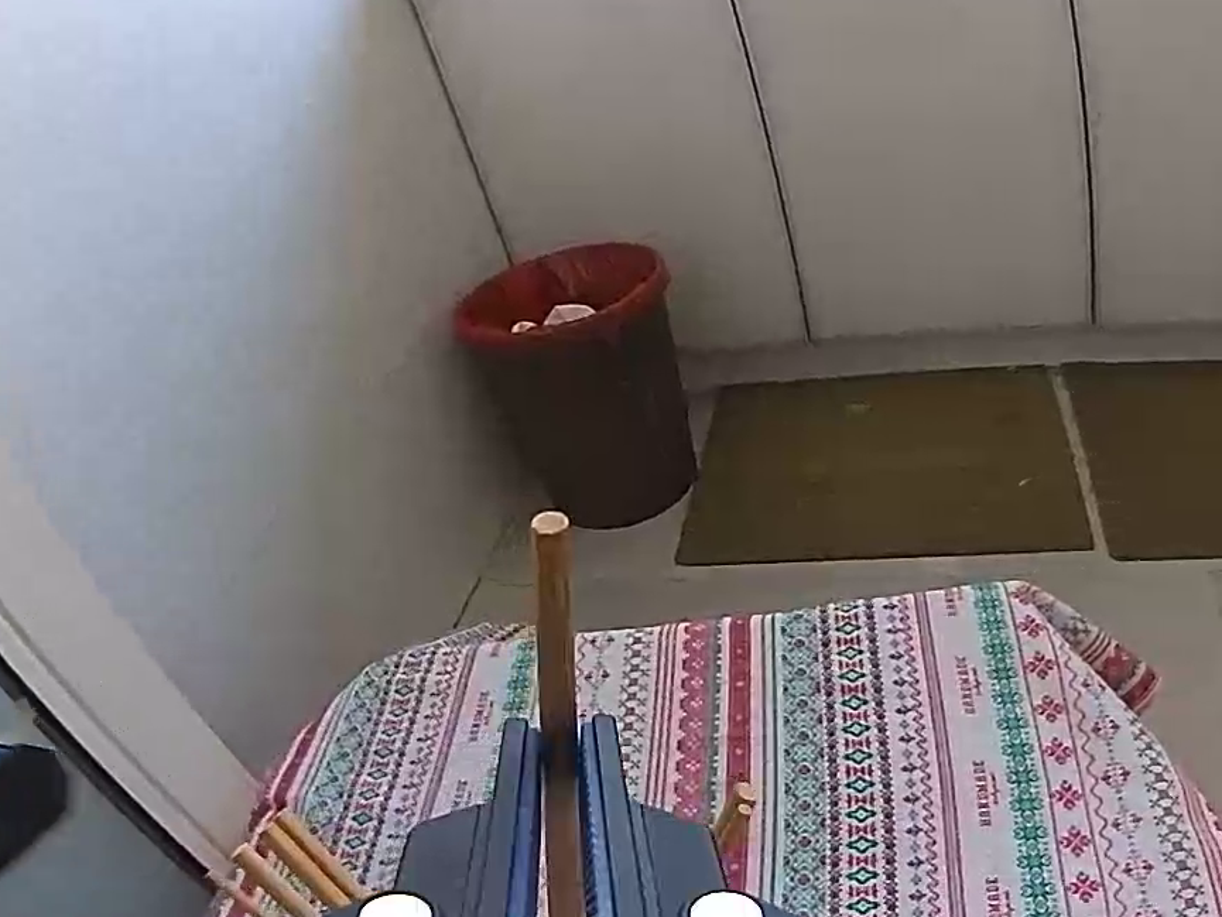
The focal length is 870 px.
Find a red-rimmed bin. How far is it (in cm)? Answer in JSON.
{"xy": [586, 394], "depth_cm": 100.1}
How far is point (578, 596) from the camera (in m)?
1.06
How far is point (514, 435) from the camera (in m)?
1.15
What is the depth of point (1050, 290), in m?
0.99
